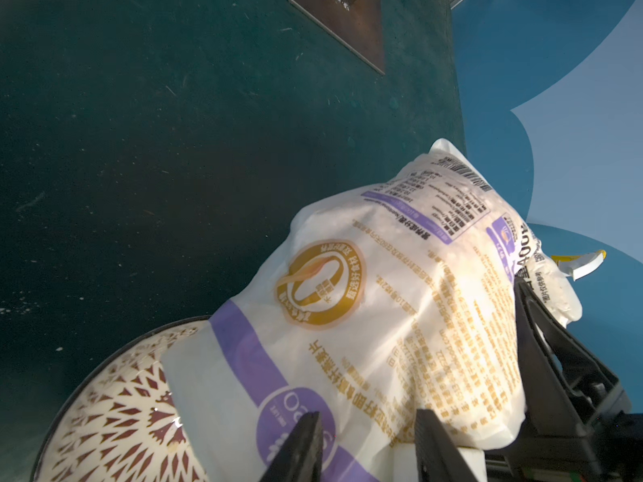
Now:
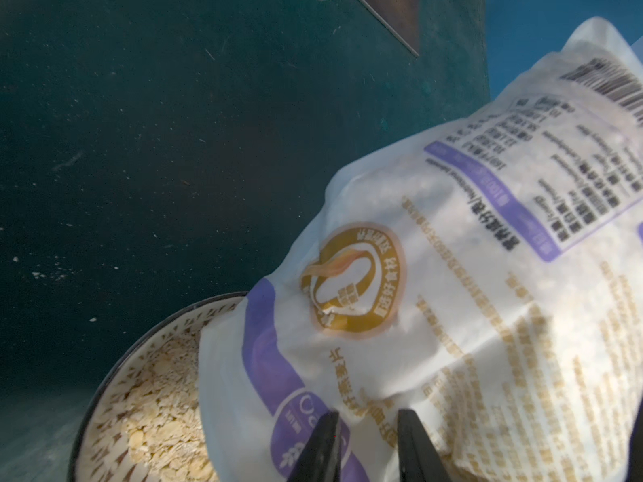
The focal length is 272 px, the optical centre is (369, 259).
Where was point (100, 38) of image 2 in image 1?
[60, 85]
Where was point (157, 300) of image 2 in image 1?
[124, 326]
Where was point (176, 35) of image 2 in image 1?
[136, 75]
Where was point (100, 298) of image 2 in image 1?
[66, 328]
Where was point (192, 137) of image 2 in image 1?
[155, 169]
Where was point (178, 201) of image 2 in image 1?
[142, 231]
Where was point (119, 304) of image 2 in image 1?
[85, 333]
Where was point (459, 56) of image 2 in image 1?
[427, 71]
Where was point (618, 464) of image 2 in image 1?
moved
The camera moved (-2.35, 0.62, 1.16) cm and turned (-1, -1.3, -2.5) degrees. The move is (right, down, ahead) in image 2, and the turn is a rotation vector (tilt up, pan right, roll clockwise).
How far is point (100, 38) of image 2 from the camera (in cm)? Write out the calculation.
In image 1: (60, 85)
Lens distortion: small, but non-square pixels can throw off triangulation
Depth by eye ≈ 13.5 cm
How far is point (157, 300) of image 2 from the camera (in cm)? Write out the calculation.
In image 1: (124, 326)
Lens distortion: small
Without the rotation = (124, 326) rotated by (1, 1.3, 2.5) degrees = (133, 309)
Disparity in x = 133 − 157 = -24 px
Pixels from centre = 133 − 369 = -236 px
Depth = (focal length × move right − pixels from centre × move ahead) ÷ disparity = (272 × (-2.35) − (-236) × 1.16) ÷ (-24) = (-639.2 − (-273.76)) ÷ (-24) = -365.44 ÷ (-24) = 15.2 cm
